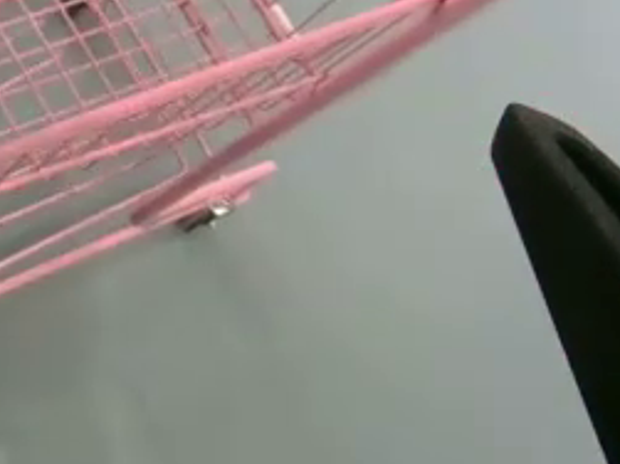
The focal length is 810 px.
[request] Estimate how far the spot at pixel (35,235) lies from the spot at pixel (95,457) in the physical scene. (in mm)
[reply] About 296 mm.
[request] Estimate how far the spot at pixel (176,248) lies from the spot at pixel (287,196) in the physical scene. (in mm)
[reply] About 193 mm.
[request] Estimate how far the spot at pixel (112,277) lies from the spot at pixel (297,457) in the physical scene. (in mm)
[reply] About 347 mm.
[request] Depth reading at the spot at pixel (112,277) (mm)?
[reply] It's 1098 mm away.
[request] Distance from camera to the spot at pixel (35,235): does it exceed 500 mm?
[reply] yes
